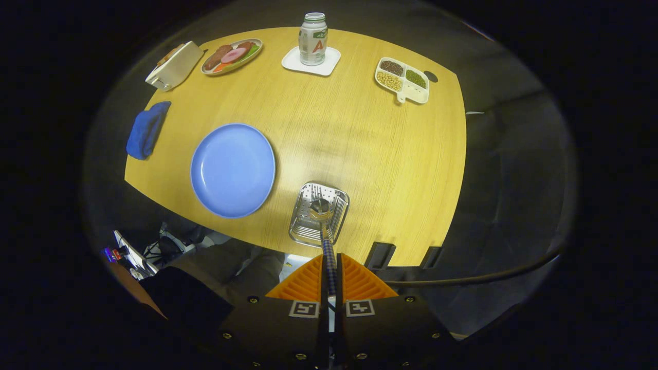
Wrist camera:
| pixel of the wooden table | (370, 154) |
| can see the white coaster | yes |
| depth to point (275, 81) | 30.3 cm |
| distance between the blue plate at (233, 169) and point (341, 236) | 28.6 cm |
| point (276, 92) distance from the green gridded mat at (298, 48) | no green gridded mat visible |
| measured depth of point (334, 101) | 32.8 cm |
